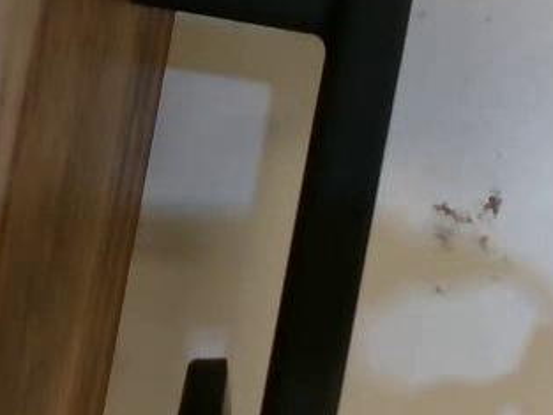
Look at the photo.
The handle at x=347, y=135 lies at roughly 0.20 m from the camera.
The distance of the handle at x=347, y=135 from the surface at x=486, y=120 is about 0.09 m.
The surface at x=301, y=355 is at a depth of 0.20 m.
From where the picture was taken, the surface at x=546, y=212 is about 0.27 m away.
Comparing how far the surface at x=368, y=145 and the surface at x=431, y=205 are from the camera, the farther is the surface at x=431, y=205.
